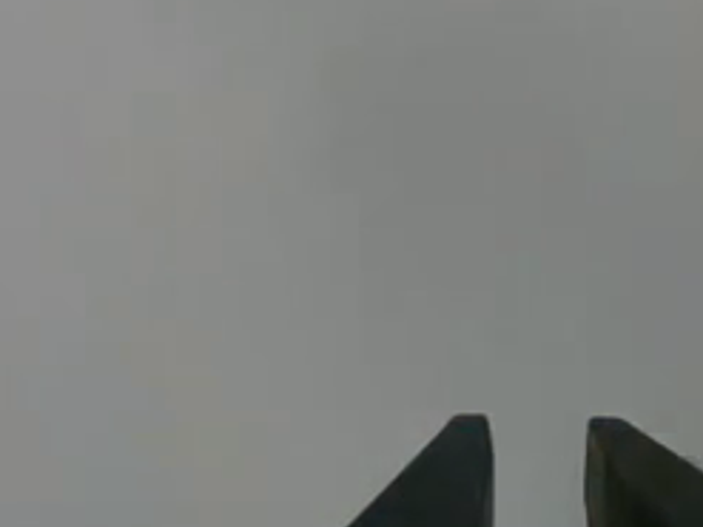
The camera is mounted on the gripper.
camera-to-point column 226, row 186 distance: 25 centimetres
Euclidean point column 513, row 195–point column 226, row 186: 8 centimetres
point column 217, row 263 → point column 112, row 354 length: 3 centimetres
